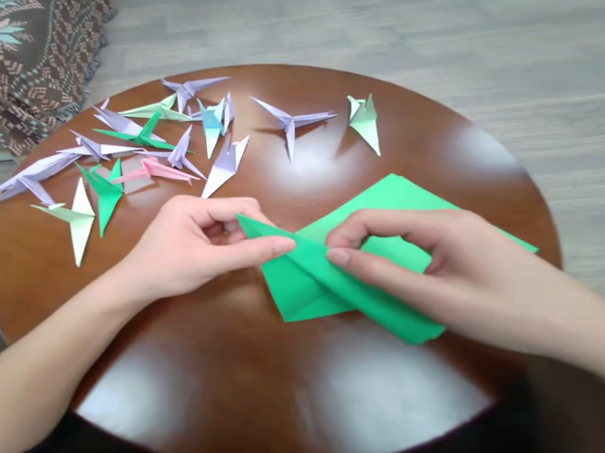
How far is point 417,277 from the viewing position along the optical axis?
17.0cm

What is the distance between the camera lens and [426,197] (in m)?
0.34

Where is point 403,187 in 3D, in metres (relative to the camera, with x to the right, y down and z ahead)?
(0.101, -0.057, 0.345)

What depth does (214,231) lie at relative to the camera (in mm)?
208

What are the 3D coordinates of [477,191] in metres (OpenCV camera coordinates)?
(0.172, -0.051, 0.363)

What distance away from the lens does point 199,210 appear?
17.2 cm

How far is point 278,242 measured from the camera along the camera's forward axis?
178mm

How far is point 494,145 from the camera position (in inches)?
15.49

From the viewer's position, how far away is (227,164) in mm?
317

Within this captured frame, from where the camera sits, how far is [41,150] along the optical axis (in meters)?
0.29

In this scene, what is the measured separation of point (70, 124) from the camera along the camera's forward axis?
0.32 m
